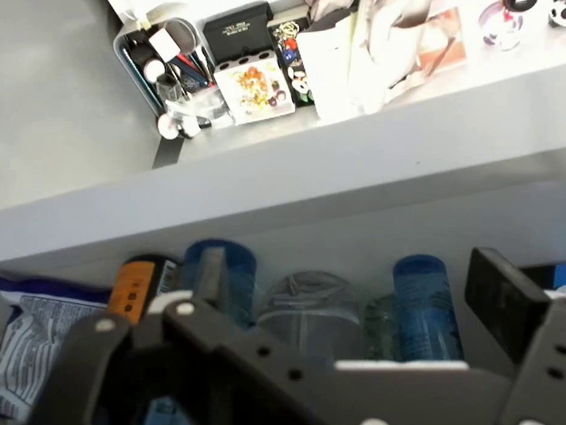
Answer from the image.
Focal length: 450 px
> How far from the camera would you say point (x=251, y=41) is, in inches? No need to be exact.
28in
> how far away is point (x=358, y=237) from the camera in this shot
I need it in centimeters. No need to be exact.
27cm
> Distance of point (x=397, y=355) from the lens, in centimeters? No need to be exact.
28cm
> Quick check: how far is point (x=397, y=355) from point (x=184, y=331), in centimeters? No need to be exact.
21cm
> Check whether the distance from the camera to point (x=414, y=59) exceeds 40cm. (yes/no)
Yes
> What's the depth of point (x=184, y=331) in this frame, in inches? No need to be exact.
4in
